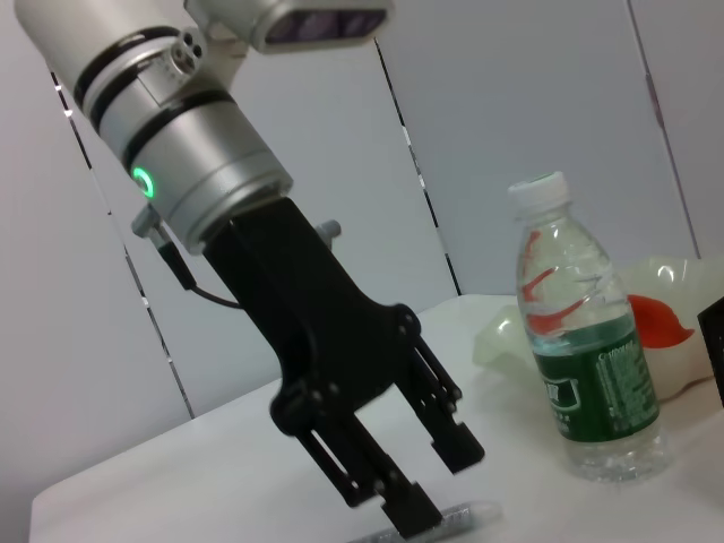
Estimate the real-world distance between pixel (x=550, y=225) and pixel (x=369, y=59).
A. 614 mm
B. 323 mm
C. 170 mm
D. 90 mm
A.
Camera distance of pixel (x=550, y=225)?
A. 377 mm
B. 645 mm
A.
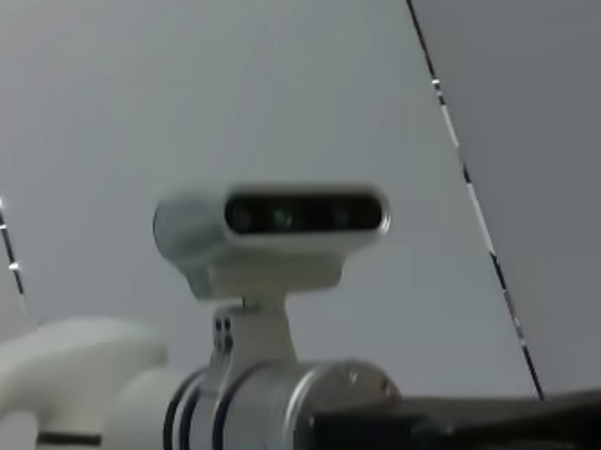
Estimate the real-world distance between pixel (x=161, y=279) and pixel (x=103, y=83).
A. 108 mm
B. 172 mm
B.
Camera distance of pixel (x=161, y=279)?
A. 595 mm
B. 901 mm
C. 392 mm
B.
